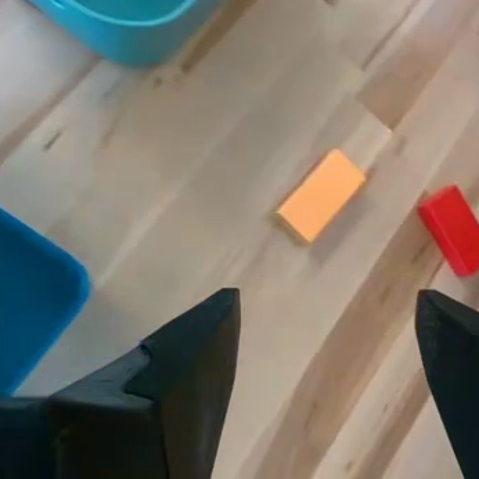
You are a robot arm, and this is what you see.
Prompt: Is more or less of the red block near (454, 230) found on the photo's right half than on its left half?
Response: More.

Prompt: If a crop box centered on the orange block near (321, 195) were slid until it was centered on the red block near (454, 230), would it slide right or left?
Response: Right.

